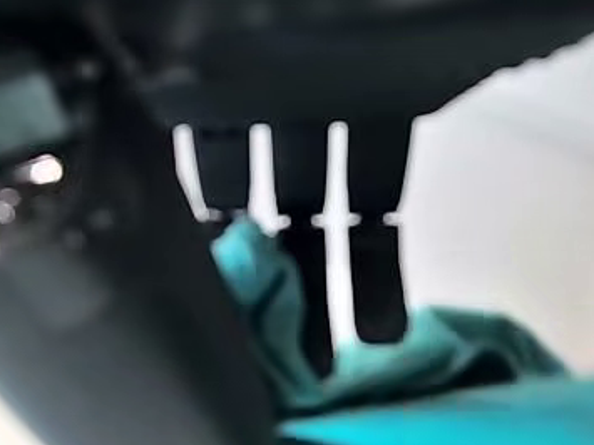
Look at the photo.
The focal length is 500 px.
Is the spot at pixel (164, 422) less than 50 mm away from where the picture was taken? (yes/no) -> No
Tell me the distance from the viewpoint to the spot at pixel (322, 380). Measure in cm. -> It's about 11.7 cm away.
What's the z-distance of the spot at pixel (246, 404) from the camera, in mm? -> I'd estimate 80 mm.
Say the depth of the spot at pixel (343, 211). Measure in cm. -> 14.2 cm, roughly.
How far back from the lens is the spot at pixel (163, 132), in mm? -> I'd estimate 64 mm.
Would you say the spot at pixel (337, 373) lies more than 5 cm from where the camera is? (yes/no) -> Yes
